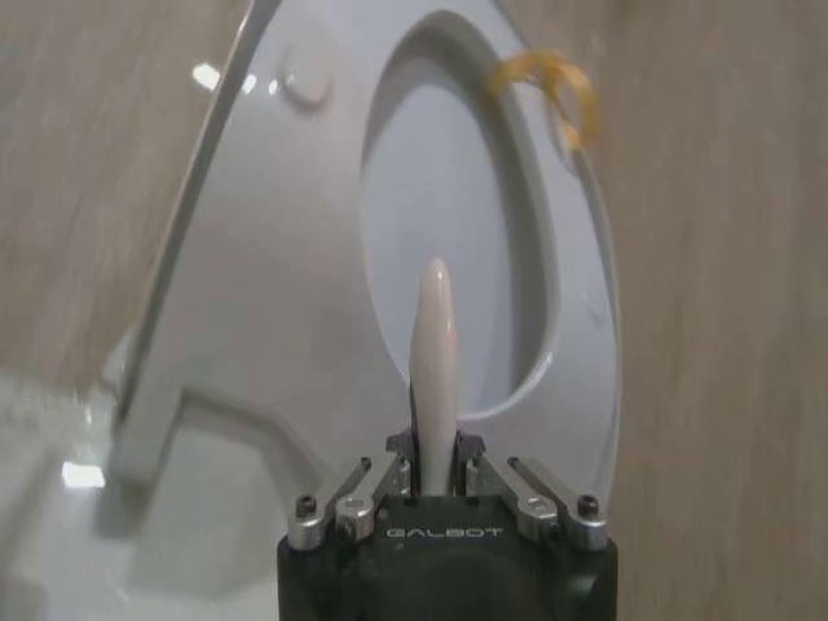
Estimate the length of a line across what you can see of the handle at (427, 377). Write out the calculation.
Actual size ~ 2.2 cm
Opposite edges: (410, 377), (458, 377)
Size in the image = 458 - 410 = 48 px
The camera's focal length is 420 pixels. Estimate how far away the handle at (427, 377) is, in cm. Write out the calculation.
Distance from the camera = focal length * actual size / size in the image = 420 * 2.2 / 48 = 19.3 cm
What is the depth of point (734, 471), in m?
0.56
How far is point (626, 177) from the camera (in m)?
0.84
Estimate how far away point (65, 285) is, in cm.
47.8
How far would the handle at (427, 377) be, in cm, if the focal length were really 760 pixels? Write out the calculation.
Distance from the camera = focal length * actual size / size in the image = 760 * 2.2 / 48 = 34.8 cm
